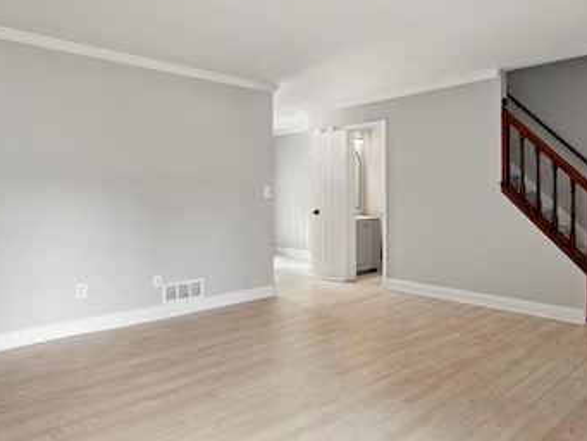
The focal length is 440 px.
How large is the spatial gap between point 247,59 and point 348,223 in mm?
2773

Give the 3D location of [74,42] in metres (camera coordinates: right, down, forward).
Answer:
(-1.89, -1.63, 4.43)

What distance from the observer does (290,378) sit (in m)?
3.16

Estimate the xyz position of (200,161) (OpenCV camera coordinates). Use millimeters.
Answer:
(-966, -682, 5248)

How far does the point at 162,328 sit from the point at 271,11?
3100mm

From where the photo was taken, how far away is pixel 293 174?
8948 millimetres

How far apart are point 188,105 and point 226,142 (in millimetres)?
564

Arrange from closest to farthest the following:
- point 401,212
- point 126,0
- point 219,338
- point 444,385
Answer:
1. point 444,385
2. point 126,0
3. point 219,338
4. point 401,212

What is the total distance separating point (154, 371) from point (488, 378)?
2.39 m

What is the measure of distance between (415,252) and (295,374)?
9.33 feet

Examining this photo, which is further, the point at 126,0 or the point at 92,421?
the point at 126,0

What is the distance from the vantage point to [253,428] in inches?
99.6

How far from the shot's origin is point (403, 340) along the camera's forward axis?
12.3ft

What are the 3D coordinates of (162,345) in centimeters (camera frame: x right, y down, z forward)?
(-103, 105, 411)

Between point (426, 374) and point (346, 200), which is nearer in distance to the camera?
point (426, 374)

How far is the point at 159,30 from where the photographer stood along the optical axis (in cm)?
394

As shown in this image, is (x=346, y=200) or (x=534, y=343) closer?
(x=534, y=343)

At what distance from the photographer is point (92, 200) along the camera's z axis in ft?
15.2

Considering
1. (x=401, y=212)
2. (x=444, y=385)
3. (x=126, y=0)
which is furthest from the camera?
(x=401, y=212)

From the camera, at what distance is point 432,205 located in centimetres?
525

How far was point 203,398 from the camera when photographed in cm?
297

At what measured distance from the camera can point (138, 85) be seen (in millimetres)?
4853

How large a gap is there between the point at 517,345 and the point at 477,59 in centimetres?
282
